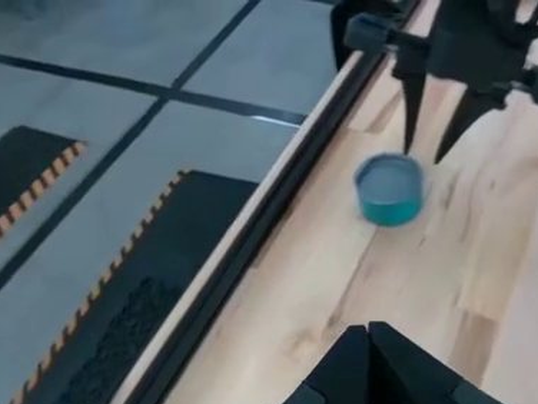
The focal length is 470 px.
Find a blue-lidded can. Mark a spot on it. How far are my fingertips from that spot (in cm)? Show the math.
Where the fingertips would meet: pixel (365, 344), depth ≈ 11.0 cm
Blue-lidded can: pixel (389, 174), depth ≈ 44.4 cm
Ahead = object depth − fingertip depth = 44.4 − 11.0 = 33.4 cm
Right of the fingertips ≈ 5.5 cm
Down from the fingertips ≈ -10.4 cm
Distance = √(ahead² + right² + down²) = √(33.4² + 5.5² + (-10.4)²) = 35.4 cm
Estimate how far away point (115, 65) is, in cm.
240.1
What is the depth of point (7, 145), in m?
2.17
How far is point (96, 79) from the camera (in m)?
2.35
